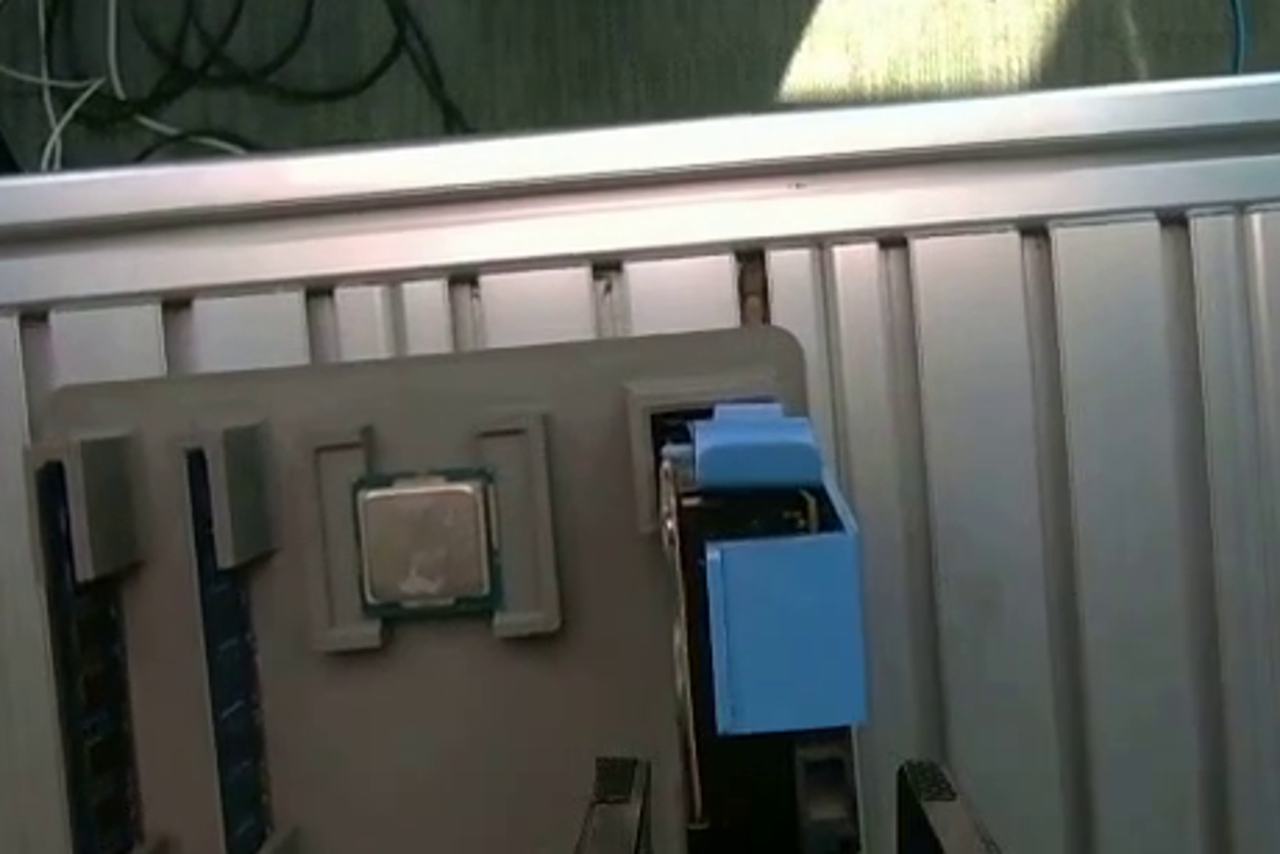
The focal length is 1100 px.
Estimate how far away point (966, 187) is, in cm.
30.6
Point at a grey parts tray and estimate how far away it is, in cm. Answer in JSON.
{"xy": [313, 744], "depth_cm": 29.7}
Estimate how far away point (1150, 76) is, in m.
1.140
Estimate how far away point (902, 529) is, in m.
0.308
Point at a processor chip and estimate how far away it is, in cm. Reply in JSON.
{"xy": [424, 524], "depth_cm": 28.4}
